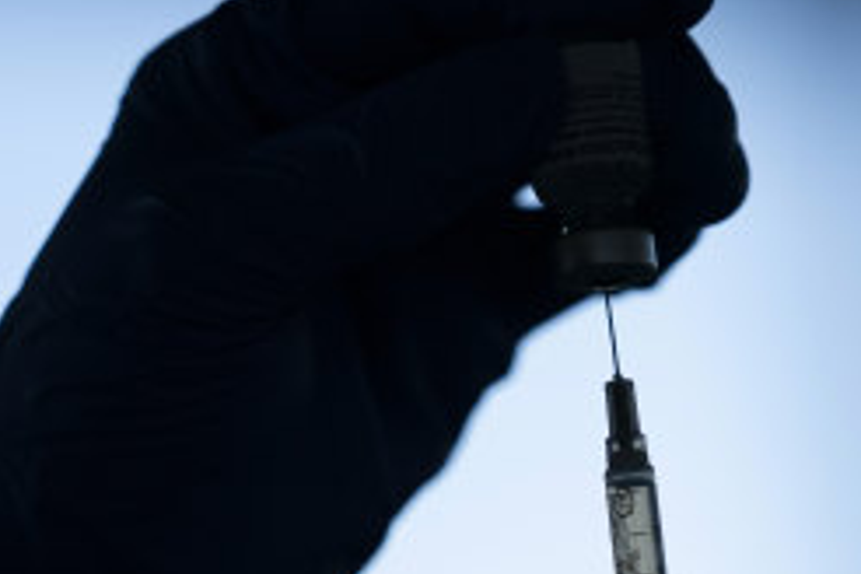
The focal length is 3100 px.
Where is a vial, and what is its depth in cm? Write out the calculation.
Location: (600, 173)
Edge pixels: (600, 43), (600, 288)
Size in the image = 288 - 43 = 245 px
True size ~ 3.2 cm
Depth = focal length * true size / size in the image = 3100 * 3.2 / 245 = 40.5 cm
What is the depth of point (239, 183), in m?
0.399
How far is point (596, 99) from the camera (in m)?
0.402
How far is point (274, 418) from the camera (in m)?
0.431
